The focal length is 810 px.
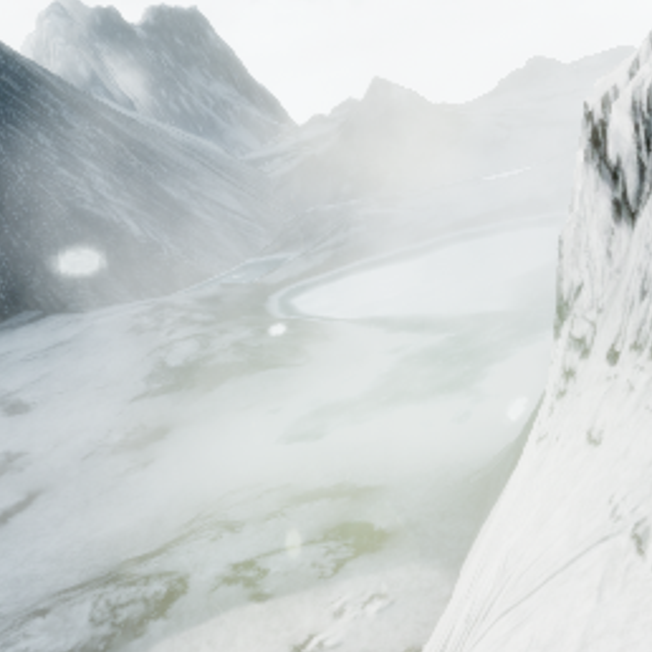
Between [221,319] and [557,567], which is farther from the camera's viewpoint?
[221,319]

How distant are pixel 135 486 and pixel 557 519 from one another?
5841 mm

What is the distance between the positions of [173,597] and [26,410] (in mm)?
6692

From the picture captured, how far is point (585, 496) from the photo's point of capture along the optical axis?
2.39 m

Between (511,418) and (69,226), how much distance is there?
15673mm

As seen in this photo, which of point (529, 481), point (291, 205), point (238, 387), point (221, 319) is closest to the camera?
point (529, 481)

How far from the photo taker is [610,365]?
2.74m

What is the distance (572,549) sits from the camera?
220 cm

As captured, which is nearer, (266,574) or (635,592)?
(635,592)

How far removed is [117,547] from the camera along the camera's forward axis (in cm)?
649

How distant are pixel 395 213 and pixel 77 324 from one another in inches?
288

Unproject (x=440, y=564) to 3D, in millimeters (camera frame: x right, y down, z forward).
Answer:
(642, 1252, 4522)

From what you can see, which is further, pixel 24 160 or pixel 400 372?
pixel 24 160

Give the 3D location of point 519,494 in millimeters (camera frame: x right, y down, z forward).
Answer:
(732, 606, 3059)

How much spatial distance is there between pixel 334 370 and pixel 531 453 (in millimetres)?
6183

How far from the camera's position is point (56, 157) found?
2139 centimetres

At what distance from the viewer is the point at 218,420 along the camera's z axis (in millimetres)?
8929

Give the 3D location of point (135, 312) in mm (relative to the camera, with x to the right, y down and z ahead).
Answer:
(-3293, -347, 14727)

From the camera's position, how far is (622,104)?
293 centimetres

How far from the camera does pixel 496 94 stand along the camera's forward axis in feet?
190

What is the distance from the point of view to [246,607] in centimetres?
478

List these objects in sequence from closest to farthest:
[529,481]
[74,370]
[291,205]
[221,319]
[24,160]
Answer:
[529,481]
[74,370]
[221,319]
[24,160]
[291,205]

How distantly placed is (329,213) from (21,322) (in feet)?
26.5
